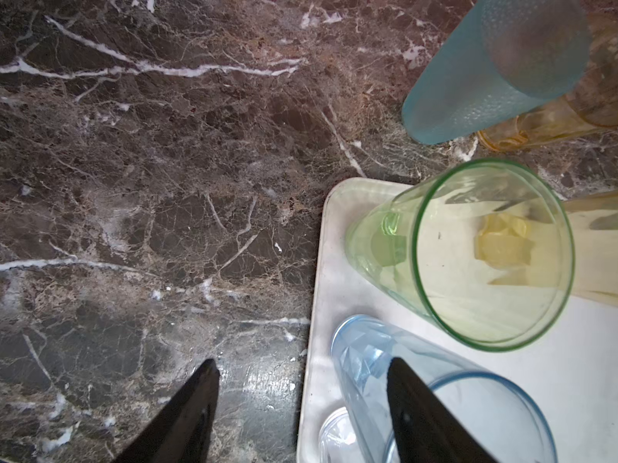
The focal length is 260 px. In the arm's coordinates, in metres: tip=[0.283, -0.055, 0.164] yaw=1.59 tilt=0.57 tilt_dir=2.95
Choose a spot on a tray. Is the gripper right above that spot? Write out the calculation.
Tray: at (587, 370)
Spot straight below the gripper: (276, 297)
Offset right in the image: about 0.335 m
Offset up in the image: about -0.081 m
Image right, in the arm's axes = (cos(yaw), sin(yaw)) = (cos(1.59), sin(1.59)) = (-0.019, 1.000)
Image up, in the arm's axes = (-sin(yaw), cos(yaw)) = (-1.000, -0.019)
Move = offset right * image right + offset up * image up = 0.335 * (-0.019, 1.000) + (-0.081) * (-1.000, -0.019) = (0.075, 0.337) m
Target = tip + move = (0.283, -0.055) + (0.075, 0.337) = (0.358, 0.282) m
Distance to move = sqrt(0.075^2 + 0.337^2) = 0.345 m
Lined up (within 0.02 m)? 0.345 >= 0.02, so no
